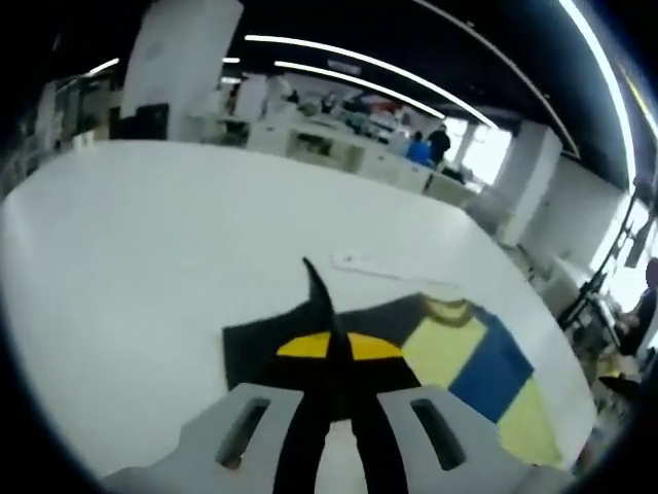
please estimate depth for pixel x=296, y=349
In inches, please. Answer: 3.6 inches
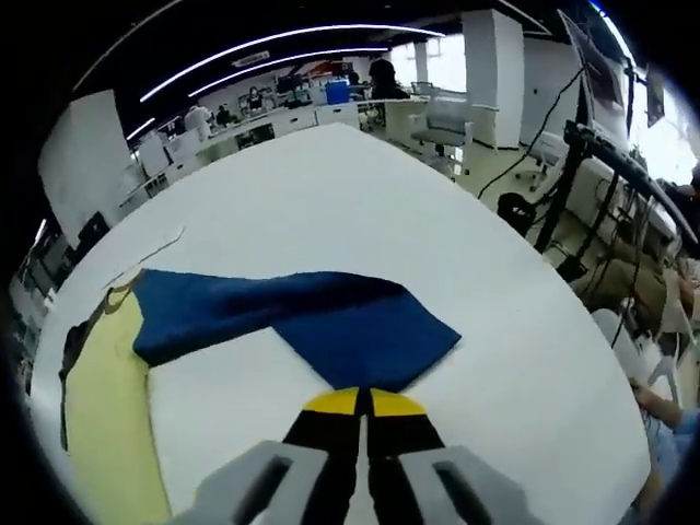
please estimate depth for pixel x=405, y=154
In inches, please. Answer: 16.0 inches
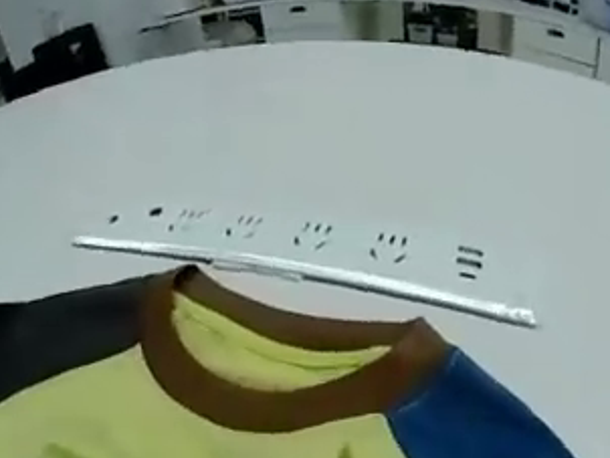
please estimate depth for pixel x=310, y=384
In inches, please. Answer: 6.2 inches
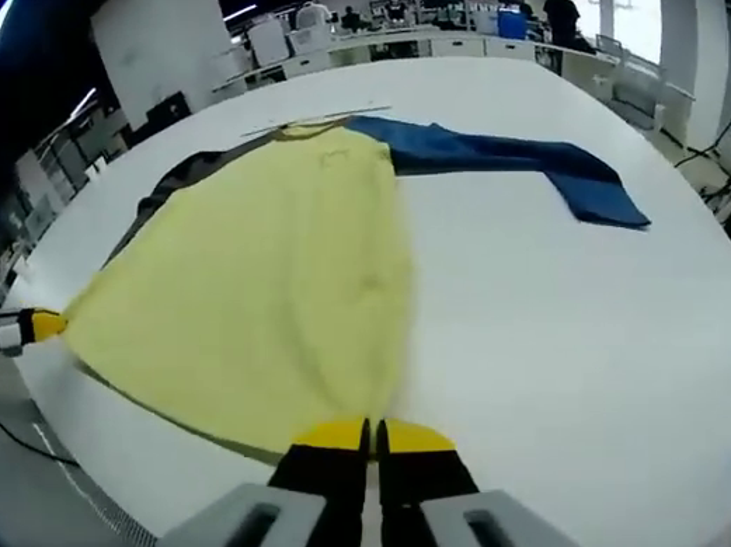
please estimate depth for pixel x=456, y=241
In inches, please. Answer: 8.1 inches
